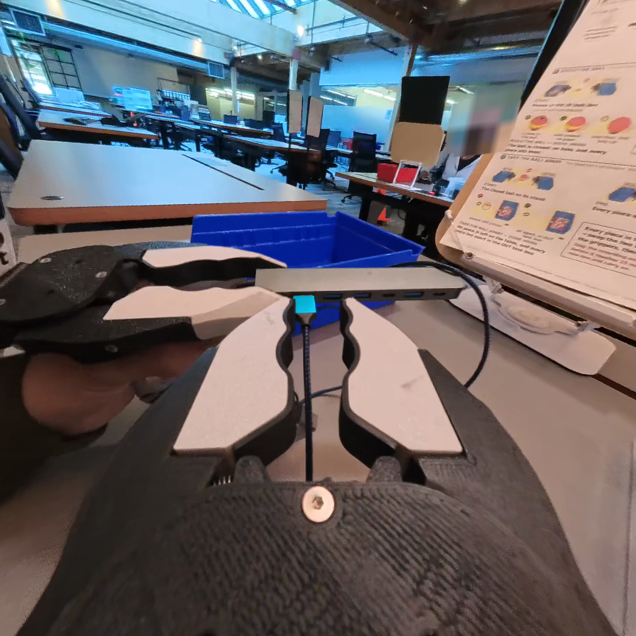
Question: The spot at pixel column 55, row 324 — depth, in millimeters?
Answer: Close to 124 millimeters.

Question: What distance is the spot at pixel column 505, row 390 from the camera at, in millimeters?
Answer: The camera is 322 millimeters from the spot at pixel column 505, row 390.

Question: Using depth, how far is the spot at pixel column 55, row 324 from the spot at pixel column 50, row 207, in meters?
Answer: I get 0.579 meters.

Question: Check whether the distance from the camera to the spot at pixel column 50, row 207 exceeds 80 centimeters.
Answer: Nope

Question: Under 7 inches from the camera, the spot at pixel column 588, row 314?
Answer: Nope

